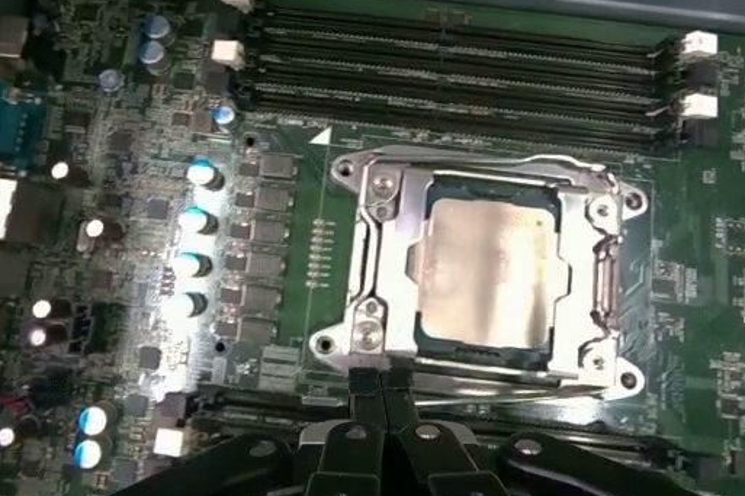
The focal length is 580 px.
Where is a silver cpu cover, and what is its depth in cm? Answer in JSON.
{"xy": [485, 257], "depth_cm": 17.6}
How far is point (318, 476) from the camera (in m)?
0.094
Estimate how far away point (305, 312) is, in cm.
18.0
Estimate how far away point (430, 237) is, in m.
0.178
